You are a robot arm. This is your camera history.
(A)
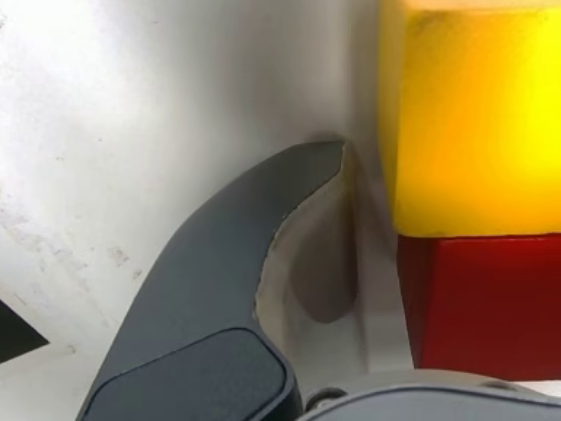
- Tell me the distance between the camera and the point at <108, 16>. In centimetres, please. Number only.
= 12.1
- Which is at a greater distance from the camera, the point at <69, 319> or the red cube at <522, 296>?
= point at <69, 319>
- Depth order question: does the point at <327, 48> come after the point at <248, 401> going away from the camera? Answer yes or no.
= Yes.
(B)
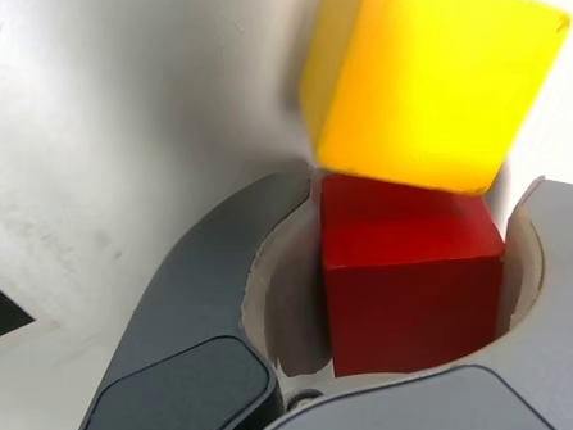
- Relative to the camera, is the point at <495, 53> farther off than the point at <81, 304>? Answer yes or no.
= No.
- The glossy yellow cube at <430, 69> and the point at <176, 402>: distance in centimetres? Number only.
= 6.9
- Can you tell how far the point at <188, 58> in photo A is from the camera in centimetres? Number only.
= 12.5
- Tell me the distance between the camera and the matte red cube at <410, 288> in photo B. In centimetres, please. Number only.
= 10.3
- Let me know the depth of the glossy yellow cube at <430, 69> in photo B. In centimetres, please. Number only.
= 8.9
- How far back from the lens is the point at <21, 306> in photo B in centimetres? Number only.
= 17.0
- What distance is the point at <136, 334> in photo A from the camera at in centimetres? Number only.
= 8.0
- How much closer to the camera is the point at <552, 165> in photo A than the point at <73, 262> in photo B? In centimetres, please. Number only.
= 7.4
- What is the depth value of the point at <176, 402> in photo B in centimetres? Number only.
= 6.9
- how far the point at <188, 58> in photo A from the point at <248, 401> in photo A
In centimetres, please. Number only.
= 8.1
